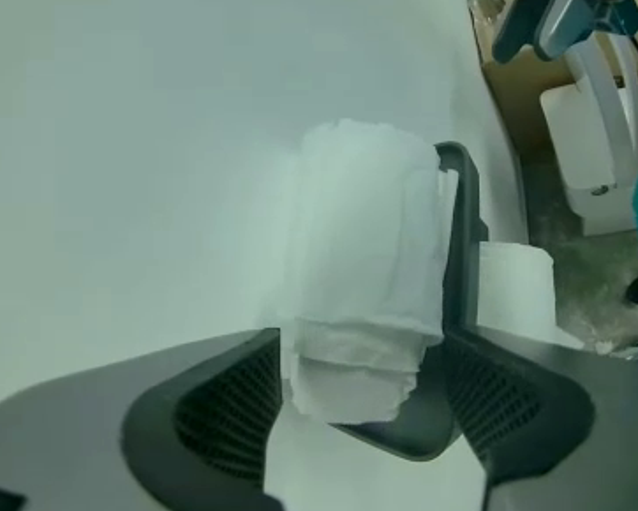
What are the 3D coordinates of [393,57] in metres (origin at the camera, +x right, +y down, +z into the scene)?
(0.083, -0.233, 0.250)

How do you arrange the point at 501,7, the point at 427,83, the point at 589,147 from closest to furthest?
the point at 427,83 < the point at 589,147 < the point at 501,7

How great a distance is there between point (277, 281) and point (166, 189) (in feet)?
0.242

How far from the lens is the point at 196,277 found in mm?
125

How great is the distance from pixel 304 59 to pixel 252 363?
19.4 centimetres

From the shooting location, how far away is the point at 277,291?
153mm

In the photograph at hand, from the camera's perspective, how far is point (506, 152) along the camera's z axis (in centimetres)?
72.5

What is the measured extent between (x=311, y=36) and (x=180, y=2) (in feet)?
0.338

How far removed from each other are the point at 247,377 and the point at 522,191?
1243 mm

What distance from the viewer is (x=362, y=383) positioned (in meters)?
0.089

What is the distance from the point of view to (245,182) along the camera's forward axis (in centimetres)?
14.0

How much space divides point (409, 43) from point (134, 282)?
0.407 metres

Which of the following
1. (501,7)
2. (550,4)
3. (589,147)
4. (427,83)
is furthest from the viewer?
(501,7)

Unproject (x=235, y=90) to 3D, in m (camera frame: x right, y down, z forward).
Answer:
(-0.051, -0.091, 0.132)

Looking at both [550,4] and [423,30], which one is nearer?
[550,4]

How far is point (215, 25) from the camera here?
119mm

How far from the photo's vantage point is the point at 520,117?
728 millimetres

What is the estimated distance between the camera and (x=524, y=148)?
0.874 metres

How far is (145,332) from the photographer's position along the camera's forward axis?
110 millimetres

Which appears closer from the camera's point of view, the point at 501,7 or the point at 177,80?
the point at 177,80

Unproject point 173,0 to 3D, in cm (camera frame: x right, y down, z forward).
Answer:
(-8.9, -13.4, 10.1)

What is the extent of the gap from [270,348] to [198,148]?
9.9 cm

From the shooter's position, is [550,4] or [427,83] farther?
[427,83]
